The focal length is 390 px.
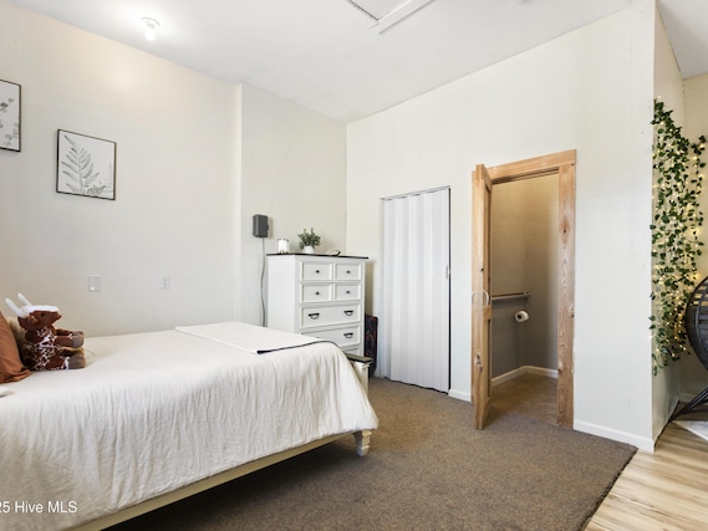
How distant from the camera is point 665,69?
8.80ft

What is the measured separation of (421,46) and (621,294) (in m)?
2.29

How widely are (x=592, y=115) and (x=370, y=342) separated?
2.79 metres

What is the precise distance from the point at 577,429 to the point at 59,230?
3.87 m

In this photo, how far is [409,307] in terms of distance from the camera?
3.89 m

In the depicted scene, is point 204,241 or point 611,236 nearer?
point 611,236

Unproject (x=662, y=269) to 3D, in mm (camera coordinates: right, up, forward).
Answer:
(2041, -26, 2526)

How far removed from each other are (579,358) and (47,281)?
3710mm

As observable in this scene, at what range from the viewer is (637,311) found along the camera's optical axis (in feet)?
8.10

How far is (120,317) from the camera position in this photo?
300 cm

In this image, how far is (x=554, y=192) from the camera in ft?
14.2

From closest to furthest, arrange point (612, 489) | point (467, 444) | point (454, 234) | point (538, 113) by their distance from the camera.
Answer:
point (612, 489), point (467, 444), point (538, 113), point (454, 234)

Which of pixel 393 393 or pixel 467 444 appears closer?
pixel 467 444

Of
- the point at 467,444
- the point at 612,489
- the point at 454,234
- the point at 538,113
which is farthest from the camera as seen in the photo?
the point at 454,234

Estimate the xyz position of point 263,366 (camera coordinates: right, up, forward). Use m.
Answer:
(-0.44, -0.49, 1.90)

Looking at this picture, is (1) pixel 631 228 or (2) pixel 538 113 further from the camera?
(2) pixel 538 113

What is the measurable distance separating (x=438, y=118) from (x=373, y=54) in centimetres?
90

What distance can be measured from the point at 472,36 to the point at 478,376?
8.03 ft

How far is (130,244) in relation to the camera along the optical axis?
3.06 meters

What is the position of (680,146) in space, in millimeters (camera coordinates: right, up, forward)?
(2391, 874, 2798)

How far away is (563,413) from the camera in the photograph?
2.77 m

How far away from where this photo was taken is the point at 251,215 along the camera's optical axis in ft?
12.1

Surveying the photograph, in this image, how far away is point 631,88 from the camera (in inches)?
99.0
